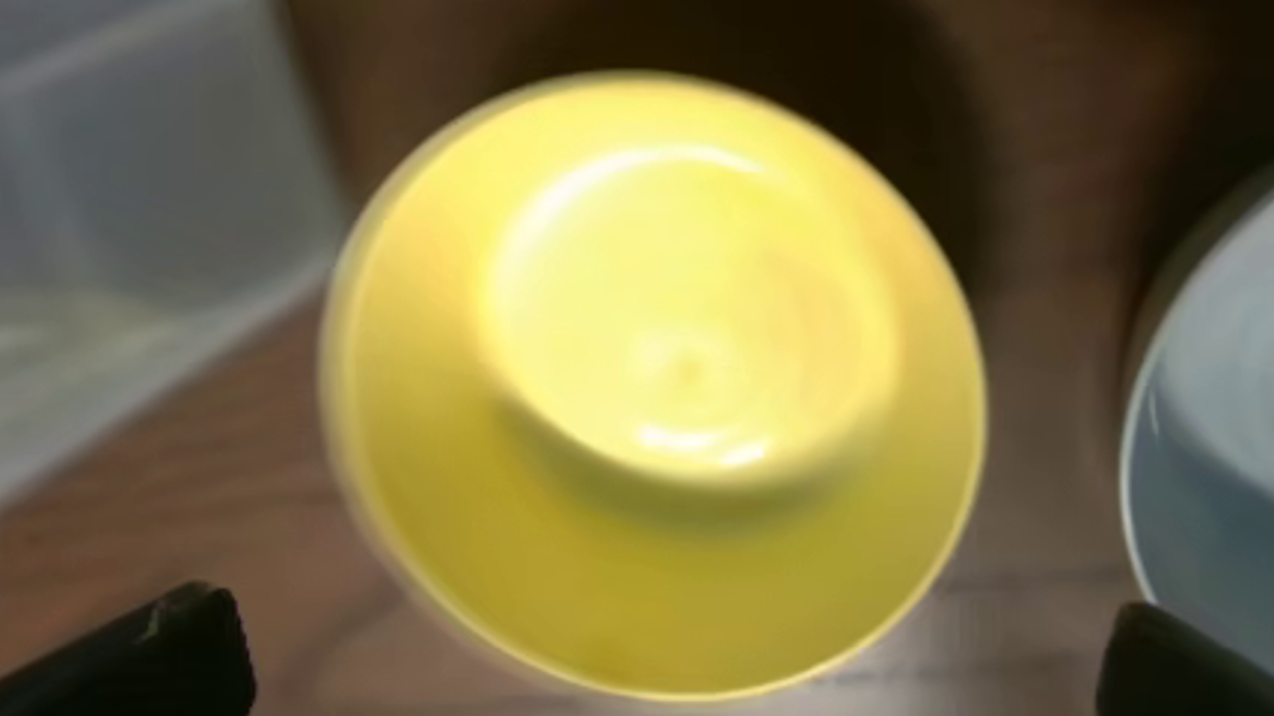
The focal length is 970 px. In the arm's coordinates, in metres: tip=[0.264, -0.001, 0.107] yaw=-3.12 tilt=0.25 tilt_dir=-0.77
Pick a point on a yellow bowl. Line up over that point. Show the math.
Yellow bowl: pixel (651, 390)
Going straight down, the gripper lands at: (761, 348)
Error right in the image ≈ -0.024 m
Error up in the image ≈ -0.011 m
Image right, in the arm's axes = (cos(yaw), sin(yaw)) = (cos(-3.12), sin(-3.12)) = (-1.000, -0.022)
Image up, in the arm's axes = (-sin(yaw), cos(yaw)) = (0.022, -1.000)
Move = error right × image right + error up × image up = -0.024 × (-1.000, -0.022) + (-0.011) × (0.022, -1.000) = (0.024, 0.012) m
Goal = tip + move = (0.264, -0.001) + (0.024, 0.012) = (0.288, 0.011) m
Length of the move = √(0.024² + 0.012²) = 0.027 m
Lined up before moving (within 0.02 m)? 0.027 ≥ 0.02, so no
